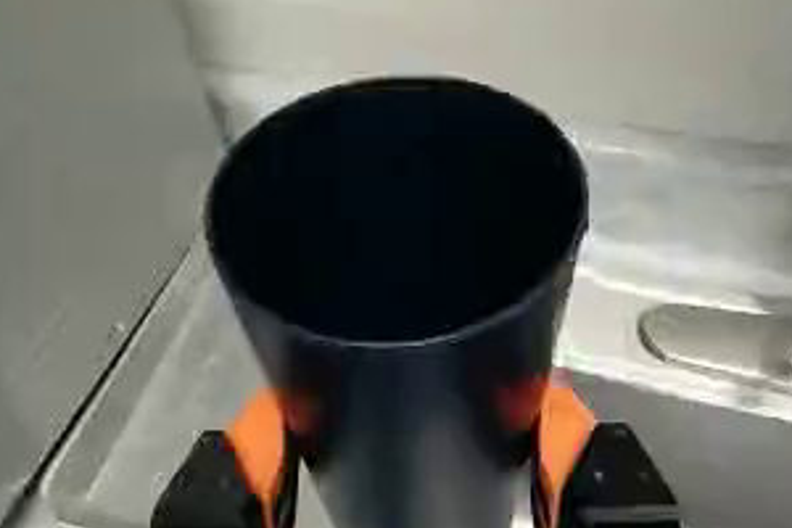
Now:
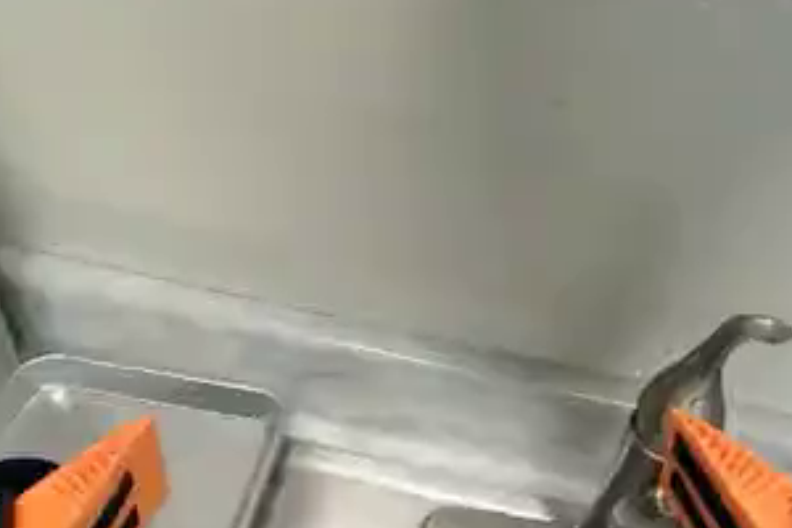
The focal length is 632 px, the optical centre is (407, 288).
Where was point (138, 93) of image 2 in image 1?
out of view
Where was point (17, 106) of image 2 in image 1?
out of view
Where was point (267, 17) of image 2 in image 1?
out of view
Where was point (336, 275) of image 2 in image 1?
[548, 62]
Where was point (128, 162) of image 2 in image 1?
out of view
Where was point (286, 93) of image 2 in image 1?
out of view
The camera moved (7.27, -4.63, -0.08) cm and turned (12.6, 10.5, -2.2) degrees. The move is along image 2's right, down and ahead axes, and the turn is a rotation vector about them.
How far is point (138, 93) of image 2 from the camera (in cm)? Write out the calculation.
Same point in image 1: out of view, so can't triangulate
Depth ≈ 42.3 cm
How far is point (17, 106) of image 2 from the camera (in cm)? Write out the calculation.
Same point in image 1: out of view, so can't triangulate
Depth ≈ 44.8 cm
